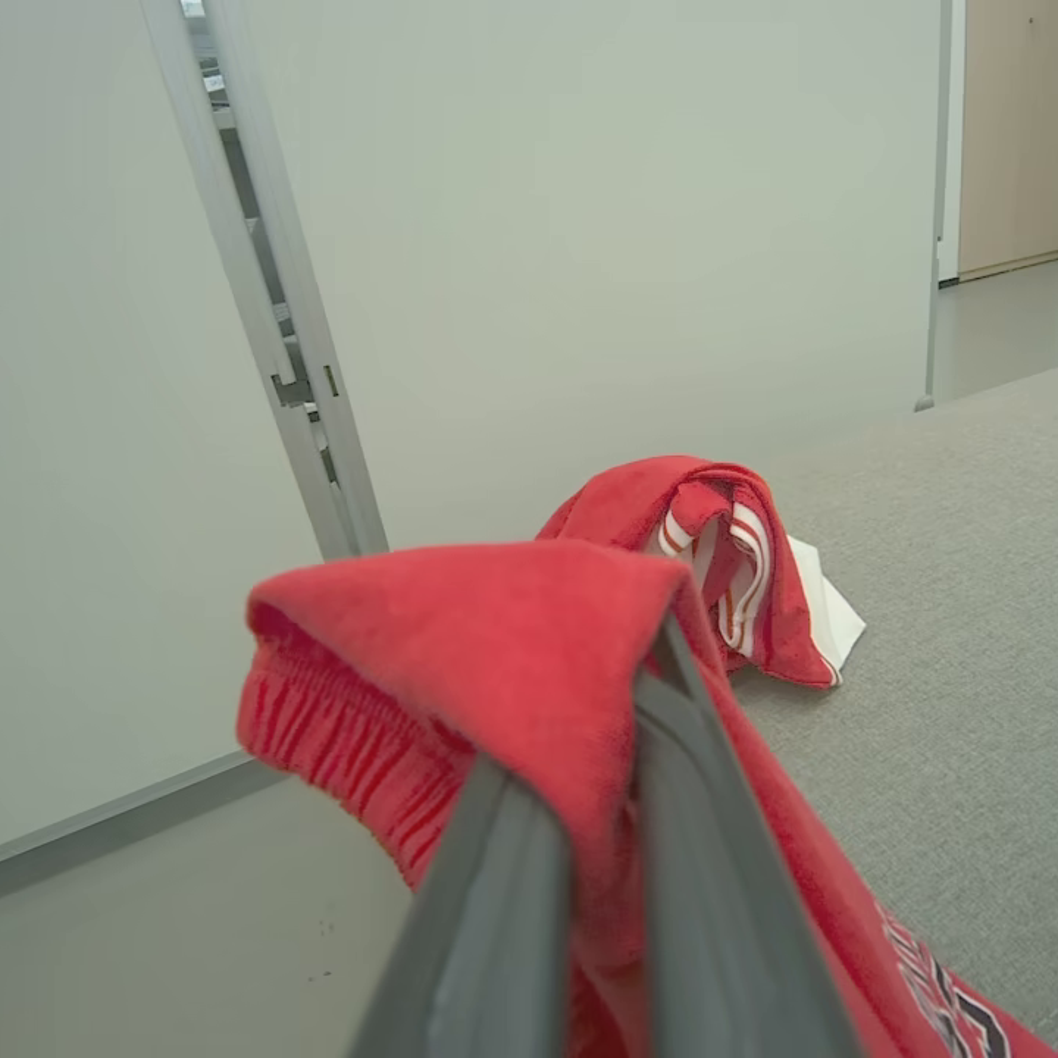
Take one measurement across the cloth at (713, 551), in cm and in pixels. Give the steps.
Physical size ≈ 17.1 cm
Edges: (599, 473), (848, 645)
Apparent size = √((848 - 599)² + (645 - 473)²) = 303 px
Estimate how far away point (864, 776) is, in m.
0.327
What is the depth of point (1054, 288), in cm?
299.6
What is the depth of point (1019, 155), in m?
3.261
